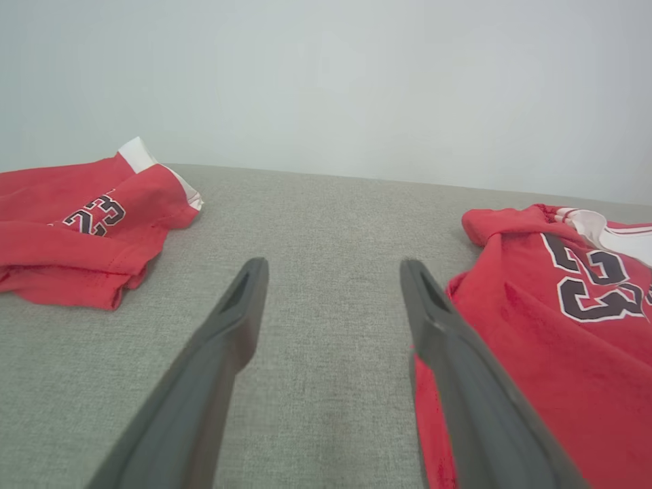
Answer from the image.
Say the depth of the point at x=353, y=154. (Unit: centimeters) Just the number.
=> 62.4
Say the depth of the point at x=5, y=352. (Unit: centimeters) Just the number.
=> 18.5
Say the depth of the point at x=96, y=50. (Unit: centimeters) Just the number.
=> 52.3
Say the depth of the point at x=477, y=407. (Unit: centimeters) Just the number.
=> 6.1
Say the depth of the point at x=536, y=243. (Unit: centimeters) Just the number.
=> 28.2
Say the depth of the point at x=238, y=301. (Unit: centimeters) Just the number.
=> 8.7
